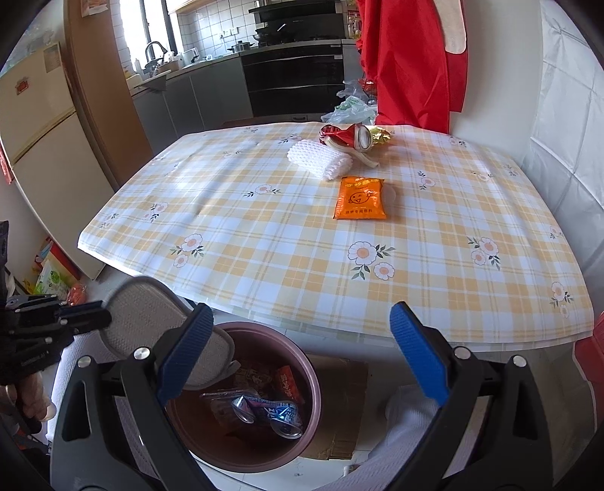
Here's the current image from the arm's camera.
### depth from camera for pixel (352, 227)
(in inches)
about 13.1 in

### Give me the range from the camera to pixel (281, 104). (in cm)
about 187.5 cm

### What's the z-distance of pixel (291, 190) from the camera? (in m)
about 0.412 m

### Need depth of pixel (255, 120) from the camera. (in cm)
about 200.5 cm

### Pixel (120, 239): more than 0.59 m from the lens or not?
no

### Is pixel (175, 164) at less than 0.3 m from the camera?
no

